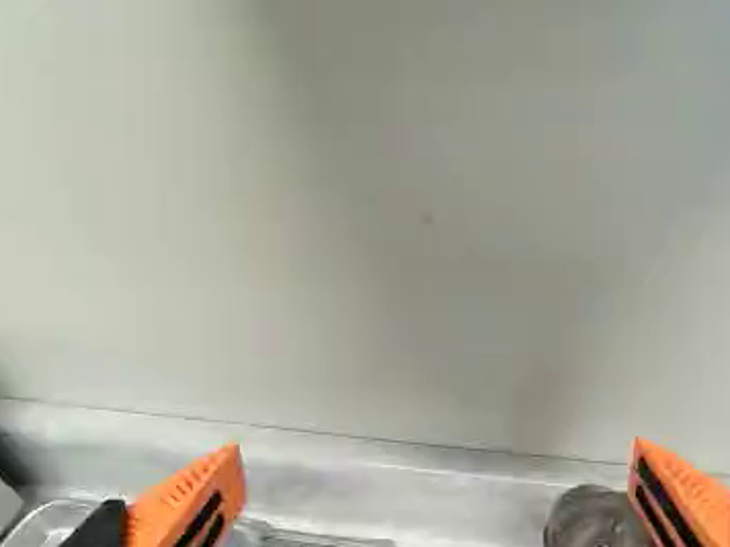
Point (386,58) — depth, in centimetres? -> 24.3 cm
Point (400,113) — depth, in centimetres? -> 25.4 cm
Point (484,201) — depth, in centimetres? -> 26.6 cm
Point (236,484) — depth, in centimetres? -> 18.2 cm
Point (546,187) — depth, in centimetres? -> 25.2 cm
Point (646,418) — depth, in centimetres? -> 31.8 cm
